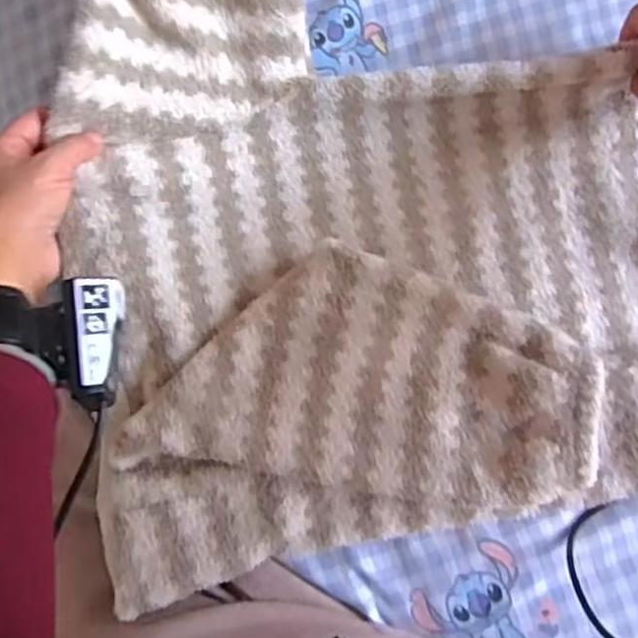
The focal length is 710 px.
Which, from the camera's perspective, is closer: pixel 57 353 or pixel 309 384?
pixel 57 353

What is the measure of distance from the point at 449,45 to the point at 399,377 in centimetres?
26.8

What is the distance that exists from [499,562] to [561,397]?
0.134 meters

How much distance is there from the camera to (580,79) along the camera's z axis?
1.624ft

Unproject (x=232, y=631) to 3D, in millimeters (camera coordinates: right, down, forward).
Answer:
(-56, 203, 510)

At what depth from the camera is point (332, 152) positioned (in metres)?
0.526

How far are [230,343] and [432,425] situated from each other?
0.498 ft

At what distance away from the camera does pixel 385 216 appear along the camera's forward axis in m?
0.531

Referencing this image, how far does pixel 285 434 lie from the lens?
1.653 ft

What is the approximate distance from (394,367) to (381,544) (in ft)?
0.436

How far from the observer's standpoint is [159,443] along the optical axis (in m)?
0.505

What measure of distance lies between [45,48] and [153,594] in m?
0.411

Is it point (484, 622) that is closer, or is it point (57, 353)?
point (57, 353)

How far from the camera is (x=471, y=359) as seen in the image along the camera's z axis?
513 millimetres

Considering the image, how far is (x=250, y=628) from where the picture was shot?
0.512m

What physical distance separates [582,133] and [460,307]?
0.554 ft

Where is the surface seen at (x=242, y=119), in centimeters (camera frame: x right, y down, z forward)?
(-5.4, -14.6, 50.0)

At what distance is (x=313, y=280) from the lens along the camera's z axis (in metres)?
0.496

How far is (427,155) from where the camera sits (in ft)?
1.742

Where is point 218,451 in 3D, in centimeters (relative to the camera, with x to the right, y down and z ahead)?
(-6.7, 8.6, 50.5)
